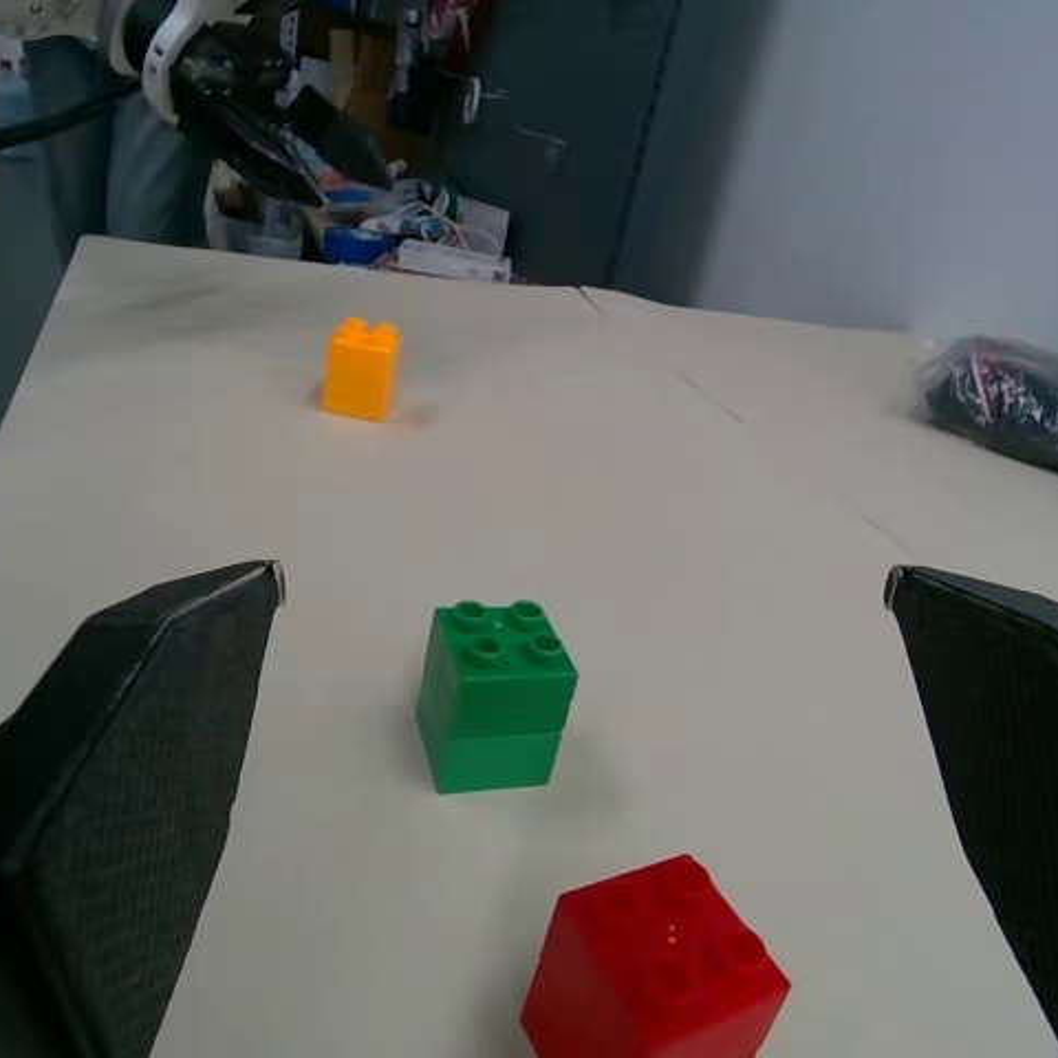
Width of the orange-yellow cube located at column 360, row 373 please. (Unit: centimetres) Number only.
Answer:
3.2
